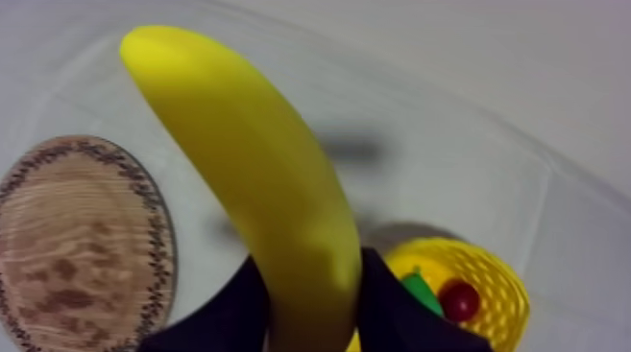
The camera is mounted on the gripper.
What is the distance between the camera and pixel x=424, y=230? -> 41.7 cm
Determine the additional camera distance of pixel x=611, y=270 over pixel x=95, y=308. -> 5.8 cm
Is it more than 53 cm from the camera to pixel x=528, y=230? -> No
Measure the straight-line distance from pixel x=611, y=270 to pixel x=95, y=308. -> 71.7 cm
Work out how far pixel x=548, y=215 is from the camera's viewpoint. -> 43.3 cm
Estimate the true distance between pixel x=548, y=215 and pixel x=424, y=230. -> 19.1 cm
